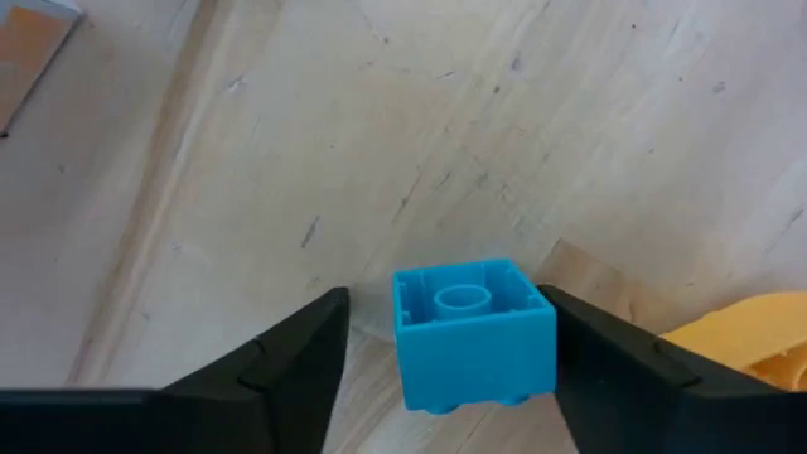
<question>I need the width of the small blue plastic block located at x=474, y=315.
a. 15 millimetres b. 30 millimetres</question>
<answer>b</answer>
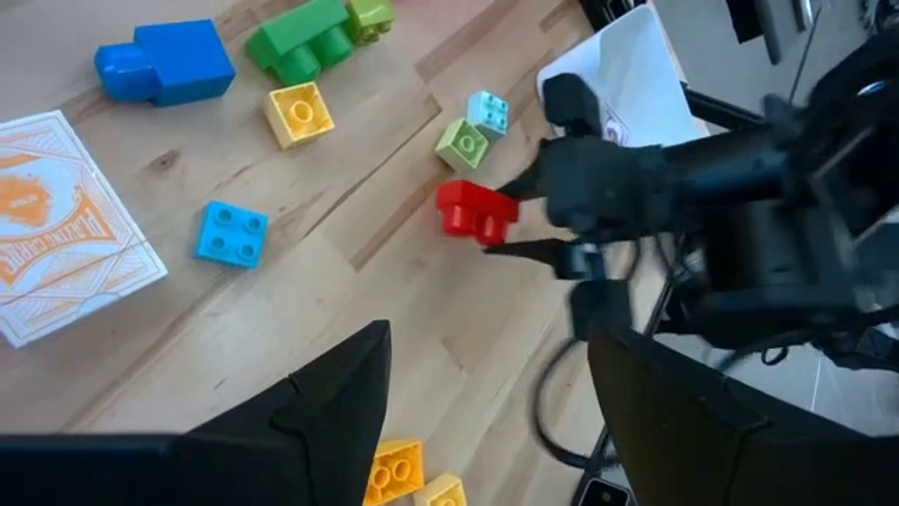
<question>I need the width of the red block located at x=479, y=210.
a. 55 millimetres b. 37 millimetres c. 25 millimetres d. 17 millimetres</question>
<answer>b</answer>
